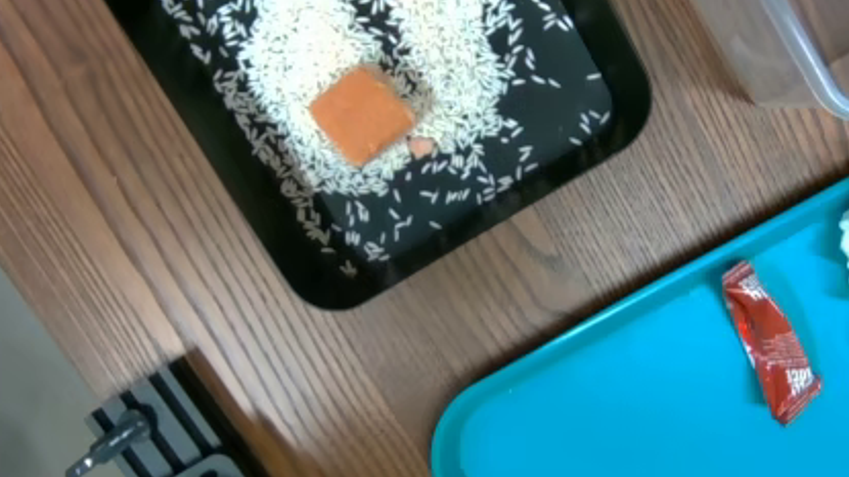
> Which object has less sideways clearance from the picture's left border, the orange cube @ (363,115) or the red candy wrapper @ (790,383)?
The orange cube.
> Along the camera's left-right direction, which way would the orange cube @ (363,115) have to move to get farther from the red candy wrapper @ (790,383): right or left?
Left.
